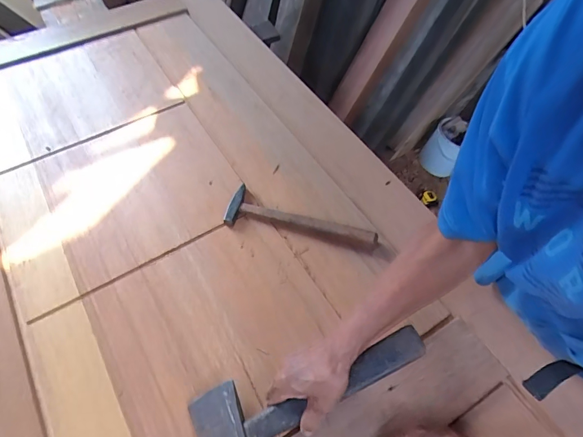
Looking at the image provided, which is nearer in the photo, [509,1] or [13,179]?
[13,179]

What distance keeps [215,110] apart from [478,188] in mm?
672

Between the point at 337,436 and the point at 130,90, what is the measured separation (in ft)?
2.708

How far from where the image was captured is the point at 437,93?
156.7 cm

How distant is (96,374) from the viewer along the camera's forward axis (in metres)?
0.584

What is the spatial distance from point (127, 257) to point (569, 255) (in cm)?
63.7

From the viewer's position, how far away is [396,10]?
1.304 metres

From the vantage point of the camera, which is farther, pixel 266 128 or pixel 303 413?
pixel 266 128

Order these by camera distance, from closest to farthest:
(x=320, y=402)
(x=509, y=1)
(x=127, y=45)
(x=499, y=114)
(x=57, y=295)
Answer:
(x=499, y=114) → (x=320, y=402) → (x=57, y=295) → (x=127, y=45) → (x=509, y=1)

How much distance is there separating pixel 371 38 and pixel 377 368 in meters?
1.234

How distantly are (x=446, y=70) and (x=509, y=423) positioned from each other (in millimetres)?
1297

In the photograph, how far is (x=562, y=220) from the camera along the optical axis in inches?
11.96

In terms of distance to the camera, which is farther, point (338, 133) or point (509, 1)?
point (509, 1)

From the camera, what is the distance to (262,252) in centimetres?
69.6

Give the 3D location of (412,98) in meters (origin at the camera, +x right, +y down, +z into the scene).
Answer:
(0.470, -0.468, 1.503)

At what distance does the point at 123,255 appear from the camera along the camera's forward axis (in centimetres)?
68.5

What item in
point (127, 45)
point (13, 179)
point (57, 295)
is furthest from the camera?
point (127, 45)

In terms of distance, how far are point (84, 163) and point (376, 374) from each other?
685 mm

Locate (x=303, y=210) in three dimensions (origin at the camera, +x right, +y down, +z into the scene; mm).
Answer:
(23, -16, 768)

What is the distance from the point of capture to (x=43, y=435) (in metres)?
0.540

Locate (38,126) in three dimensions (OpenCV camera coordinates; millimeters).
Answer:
(-544, -198, 829)

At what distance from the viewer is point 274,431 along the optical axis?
502 mm

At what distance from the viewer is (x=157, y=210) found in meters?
0.730
